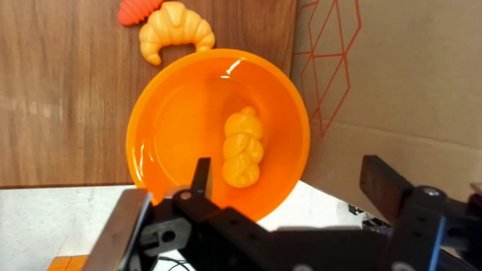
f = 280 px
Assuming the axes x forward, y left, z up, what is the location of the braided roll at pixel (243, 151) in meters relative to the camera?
(0.262, -0.002, -0.014)
